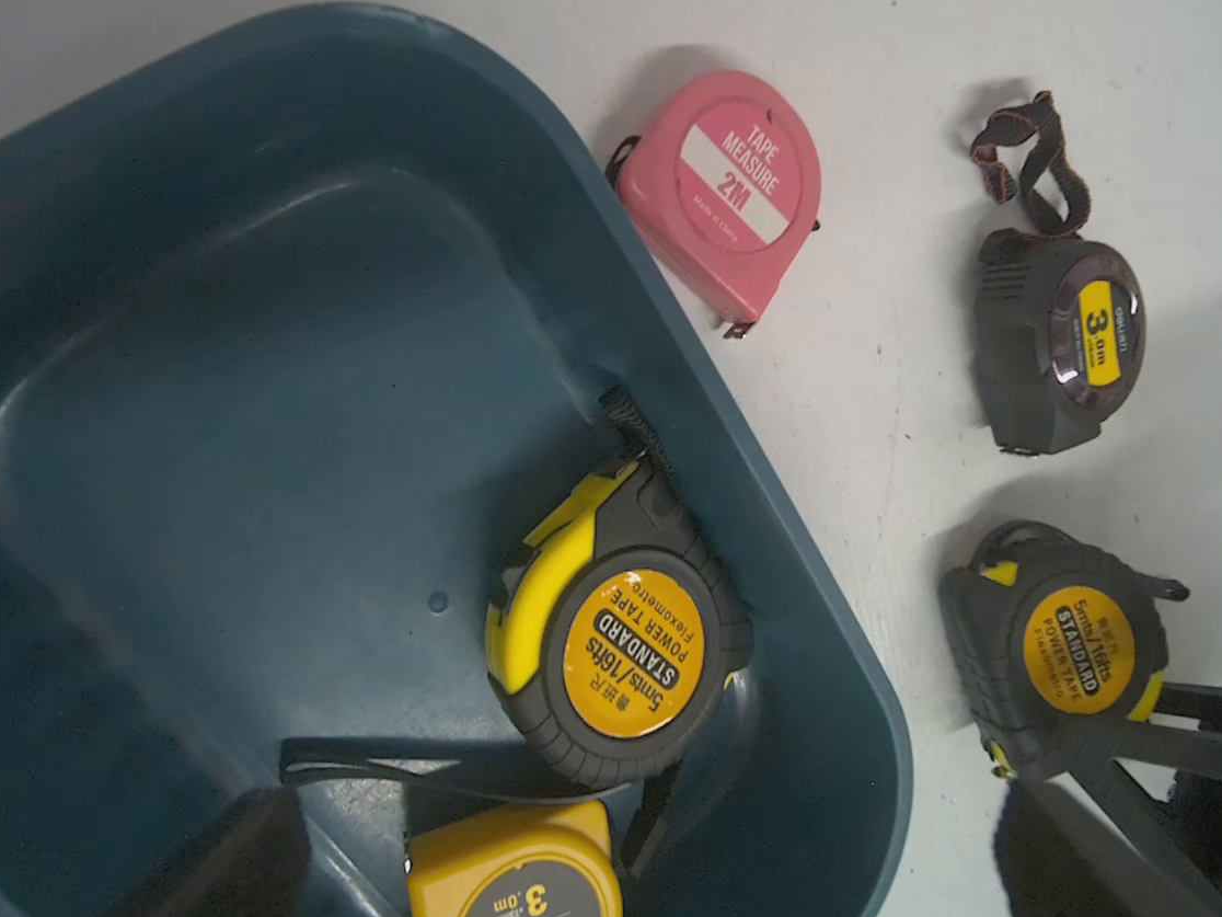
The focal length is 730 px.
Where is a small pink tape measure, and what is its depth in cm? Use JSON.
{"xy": [717, 179], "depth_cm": 23.0}
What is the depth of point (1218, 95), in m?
0.342
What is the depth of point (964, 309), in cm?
29.0
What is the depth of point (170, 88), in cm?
12.8
